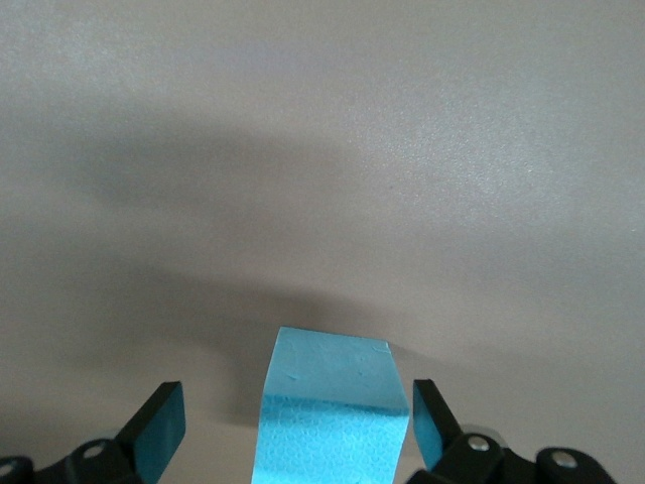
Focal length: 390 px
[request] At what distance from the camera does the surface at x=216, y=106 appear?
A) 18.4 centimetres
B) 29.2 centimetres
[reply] A)
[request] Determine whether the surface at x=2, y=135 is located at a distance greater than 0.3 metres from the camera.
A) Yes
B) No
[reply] B)
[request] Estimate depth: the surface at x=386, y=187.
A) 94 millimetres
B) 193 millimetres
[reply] B)
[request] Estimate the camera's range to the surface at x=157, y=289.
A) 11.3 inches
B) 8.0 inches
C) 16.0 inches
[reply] B)
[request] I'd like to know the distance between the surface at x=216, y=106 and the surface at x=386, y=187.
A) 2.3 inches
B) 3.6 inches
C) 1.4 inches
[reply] B)
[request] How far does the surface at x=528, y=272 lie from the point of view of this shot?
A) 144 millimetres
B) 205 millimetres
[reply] B)
